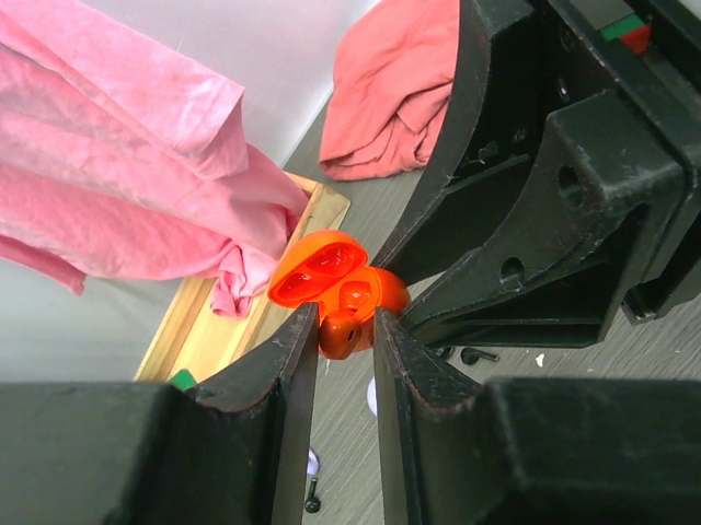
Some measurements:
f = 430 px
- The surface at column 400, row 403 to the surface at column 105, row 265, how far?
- 60.7 centimeters or so.
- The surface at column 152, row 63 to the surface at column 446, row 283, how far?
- 30.4 centimeters or so.
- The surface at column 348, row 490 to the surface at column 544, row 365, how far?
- 22.9 centimeters or so.
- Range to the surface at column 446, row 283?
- That's 13.1 centimeters.
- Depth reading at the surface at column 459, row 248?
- About 16.4 centimeters from the camera.
